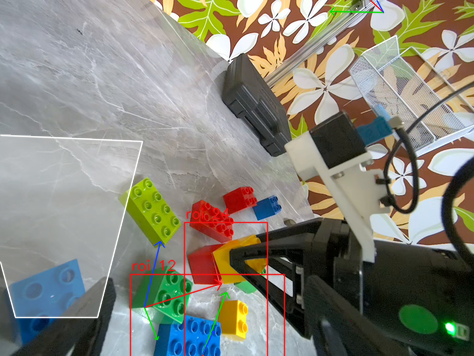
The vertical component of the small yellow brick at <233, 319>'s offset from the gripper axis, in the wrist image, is 144 millimeters down.
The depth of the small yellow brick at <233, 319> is 221 millimeters.
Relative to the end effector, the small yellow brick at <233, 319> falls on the right.
